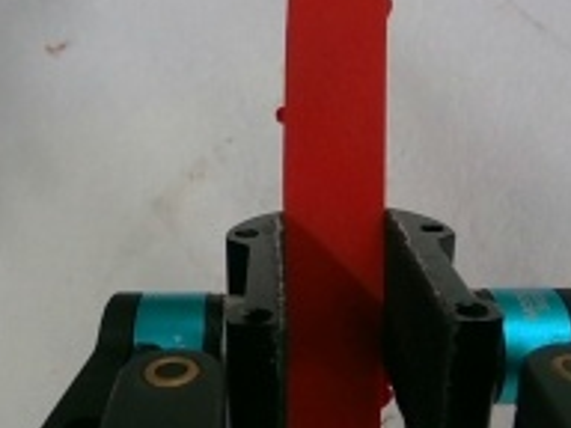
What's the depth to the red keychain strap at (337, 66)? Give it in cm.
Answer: Depth: 10.3 cm.
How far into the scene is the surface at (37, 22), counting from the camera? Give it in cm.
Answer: Depth: 26.6 cm.
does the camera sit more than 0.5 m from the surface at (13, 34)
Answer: No.
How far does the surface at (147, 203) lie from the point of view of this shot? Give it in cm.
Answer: Approximately 21.2 cm.
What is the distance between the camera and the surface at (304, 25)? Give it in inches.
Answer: 4.1 in, roughly.
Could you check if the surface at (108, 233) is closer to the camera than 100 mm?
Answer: No.
